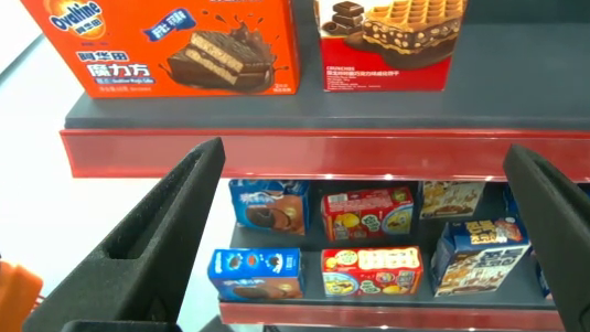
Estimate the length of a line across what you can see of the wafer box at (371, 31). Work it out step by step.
Real size ≈ 9.3 cm
Edges: (319, 31), (459, 31)
Apparent size = 459 - 319 = 140 px
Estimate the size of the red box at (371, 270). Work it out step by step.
Real size ≈ 13.9 cm
Edges: (323, 272), (421, 269)
Apparent size = √((421 - 323)² + (272 - 269)²) = 98 px
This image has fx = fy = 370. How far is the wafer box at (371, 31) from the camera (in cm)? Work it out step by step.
Distance = focal length · real size / apparent size = 370 · 9.3 / 140 = 24.6 cm
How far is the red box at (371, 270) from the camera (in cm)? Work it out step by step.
Distance = focal length · real size / apparent size = 370 · 13.9 / 98 = 52.5 cm
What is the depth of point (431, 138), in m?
0.27
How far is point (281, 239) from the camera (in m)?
0.66
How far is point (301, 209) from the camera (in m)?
0.61
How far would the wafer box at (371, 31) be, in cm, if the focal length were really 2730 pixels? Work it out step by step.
Distance = focal length · real size / apparent size = 2730 · 9.3 / 140 = 181.4 cm
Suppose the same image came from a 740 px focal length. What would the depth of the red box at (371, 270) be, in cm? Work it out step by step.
Distance = focal length · real size / apparent size = 740 · 13.9 / 98 = 105.0 cm
